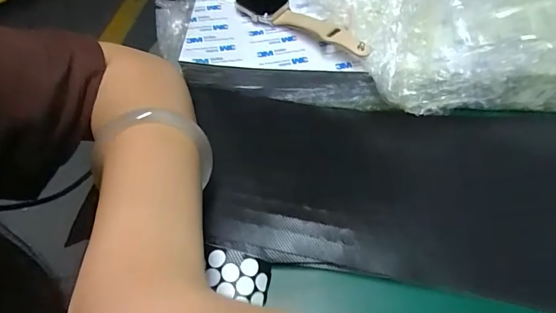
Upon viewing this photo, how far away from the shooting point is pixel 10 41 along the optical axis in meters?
0.223

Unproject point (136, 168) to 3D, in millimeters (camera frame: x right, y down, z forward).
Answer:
(-69, 6, 192)

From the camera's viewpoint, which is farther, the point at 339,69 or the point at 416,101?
the point at 339,69

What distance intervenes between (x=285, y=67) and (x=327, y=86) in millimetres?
36

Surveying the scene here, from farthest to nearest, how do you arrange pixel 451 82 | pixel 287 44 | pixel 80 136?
pixel 287 44 → pixel 451 82 → pixel 80 136

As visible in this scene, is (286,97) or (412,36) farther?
(286,97)

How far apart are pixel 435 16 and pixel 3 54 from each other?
29.7 cm

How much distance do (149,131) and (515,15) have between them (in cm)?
28.8

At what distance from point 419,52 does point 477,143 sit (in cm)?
8.3

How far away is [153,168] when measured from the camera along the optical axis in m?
0.196

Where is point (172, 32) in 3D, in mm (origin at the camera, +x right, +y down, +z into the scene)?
(-95, -112, 350)

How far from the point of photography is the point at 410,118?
30.2 centimetres

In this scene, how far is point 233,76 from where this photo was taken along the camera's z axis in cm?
30.4

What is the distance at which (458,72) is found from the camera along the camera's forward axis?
0.280 meters

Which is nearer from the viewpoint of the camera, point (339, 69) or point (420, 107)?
point (420, 107)

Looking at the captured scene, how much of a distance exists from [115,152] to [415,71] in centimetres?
20.6

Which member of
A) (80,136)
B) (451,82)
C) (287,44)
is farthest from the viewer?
(287,44)

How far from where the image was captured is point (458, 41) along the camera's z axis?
305 millimetres

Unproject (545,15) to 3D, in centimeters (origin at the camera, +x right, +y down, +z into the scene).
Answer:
(20.5, -10.8, 29.1)

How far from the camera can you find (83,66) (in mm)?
236

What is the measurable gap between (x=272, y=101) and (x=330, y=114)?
0.161 feet

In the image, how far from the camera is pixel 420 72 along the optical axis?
0.911 feet

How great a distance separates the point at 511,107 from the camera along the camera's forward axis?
1.000ft
